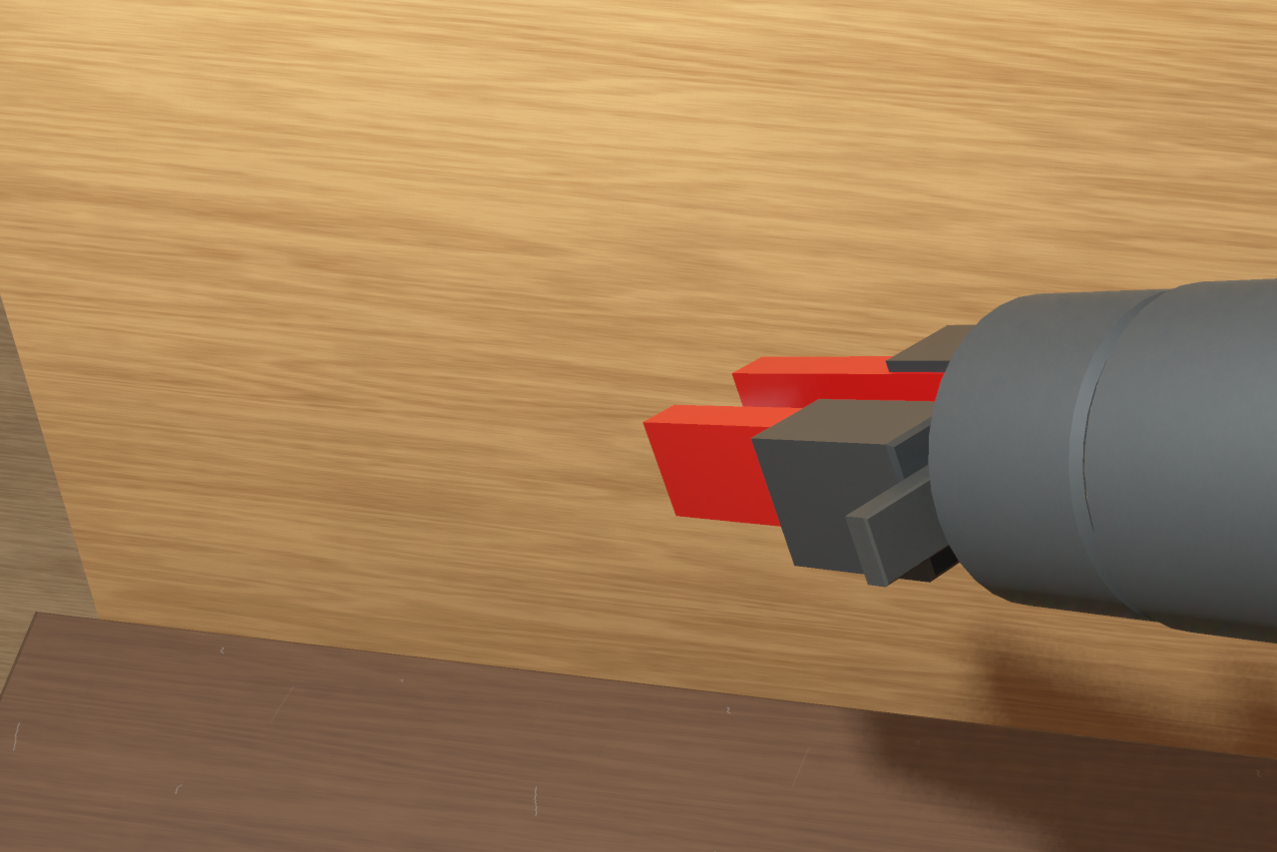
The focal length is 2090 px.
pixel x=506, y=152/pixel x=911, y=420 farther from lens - Pixel x=506, y=152.
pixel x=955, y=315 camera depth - 25.5 inches.
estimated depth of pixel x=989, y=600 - 29.4 inches.
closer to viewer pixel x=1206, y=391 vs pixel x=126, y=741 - Pixel x=1206, y=391.
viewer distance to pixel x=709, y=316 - 26.1 inches.
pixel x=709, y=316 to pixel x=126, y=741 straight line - 9.5 inches.
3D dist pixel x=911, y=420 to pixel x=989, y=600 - 14.1 inches.
